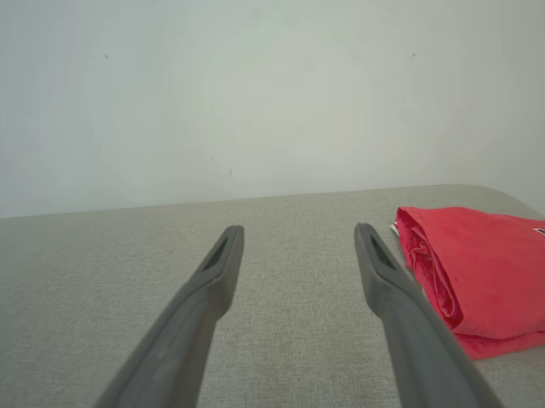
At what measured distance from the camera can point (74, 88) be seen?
59.5 centimetres

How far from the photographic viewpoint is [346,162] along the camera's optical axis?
0.586m

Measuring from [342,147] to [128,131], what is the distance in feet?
1.445

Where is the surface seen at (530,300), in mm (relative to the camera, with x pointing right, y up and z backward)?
(184, -69, -169)

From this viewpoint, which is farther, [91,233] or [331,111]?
[331,111]

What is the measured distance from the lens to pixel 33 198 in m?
0.706

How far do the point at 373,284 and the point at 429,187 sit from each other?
0.434m

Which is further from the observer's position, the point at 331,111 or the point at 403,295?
the point at 331,111

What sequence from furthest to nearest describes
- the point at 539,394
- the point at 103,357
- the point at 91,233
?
1. the point at 91,233
2. the point at 103,357
3. the point at 539,394

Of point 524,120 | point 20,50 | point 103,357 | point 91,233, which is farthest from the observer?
point 20,50

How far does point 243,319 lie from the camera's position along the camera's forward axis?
231 mm

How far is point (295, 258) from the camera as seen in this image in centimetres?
29.6

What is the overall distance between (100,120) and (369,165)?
1.830 feet

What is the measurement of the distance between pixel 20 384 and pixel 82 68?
1.846 ft

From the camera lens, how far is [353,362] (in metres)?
0.184

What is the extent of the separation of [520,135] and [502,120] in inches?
2.27

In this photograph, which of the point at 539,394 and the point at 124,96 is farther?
the point at 124,96

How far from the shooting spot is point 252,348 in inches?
8.16

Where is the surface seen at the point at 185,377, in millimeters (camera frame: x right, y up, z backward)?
(-20, -40, -63)

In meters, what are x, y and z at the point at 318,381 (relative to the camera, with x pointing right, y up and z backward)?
(0.031, -0.121, -0.177)

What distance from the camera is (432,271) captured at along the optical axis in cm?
21.3

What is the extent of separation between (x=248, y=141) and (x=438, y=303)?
48.1 centimetres

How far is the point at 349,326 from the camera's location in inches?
8.22
